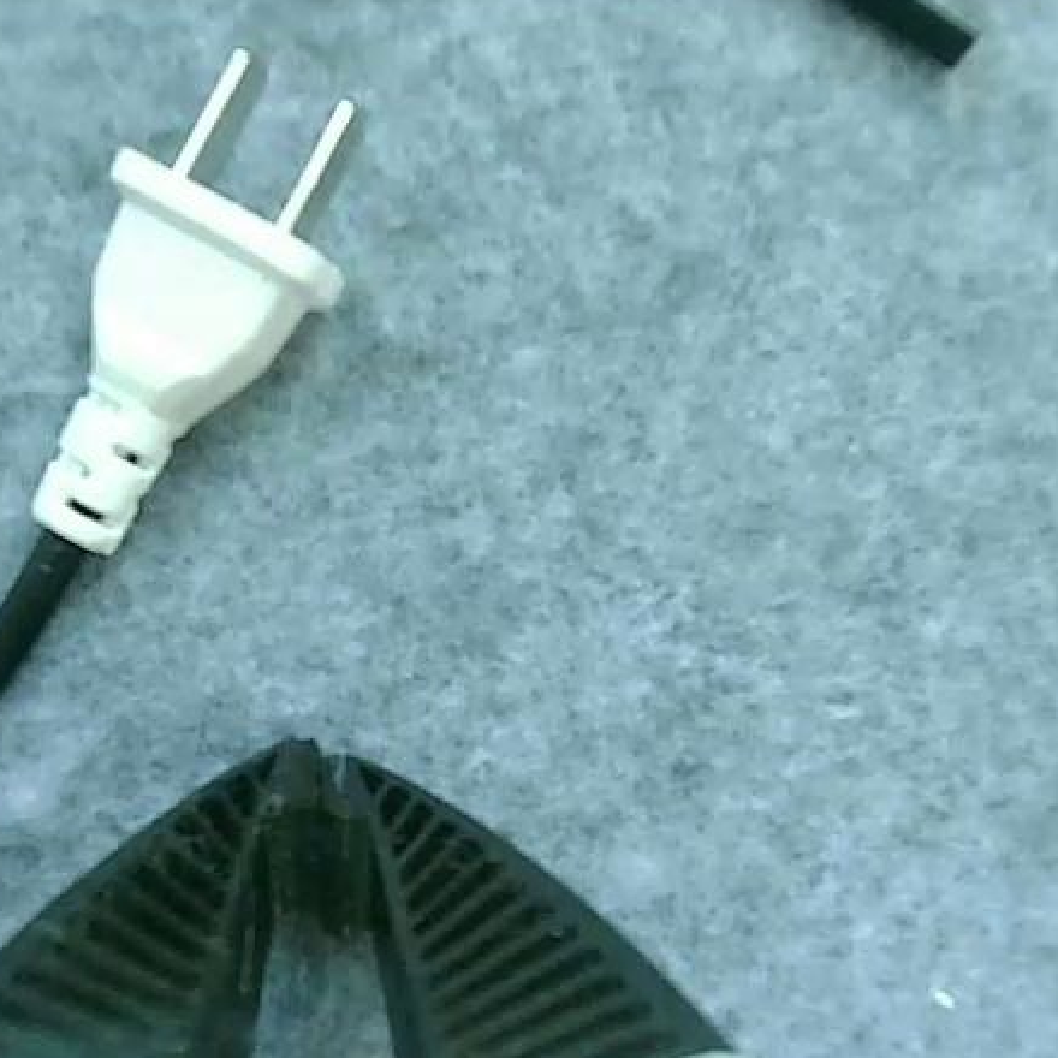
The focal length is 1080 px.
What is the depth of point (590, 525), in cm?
12.2
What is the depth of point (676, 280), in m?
0.123
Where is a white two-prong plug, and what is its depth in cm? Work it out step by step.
Location: (203, 282)
Edges: (95, 284), (291, 330)
Span in the image = sqrt((291 - 95)^2 + (330 - 284)^2) = 201 px
Real span: about 2.0 cm
Distance = focal length * real span / span in the image = 1080 * 2.0 / 201 = 10.7 cm
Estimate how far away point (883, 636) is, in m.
0.122
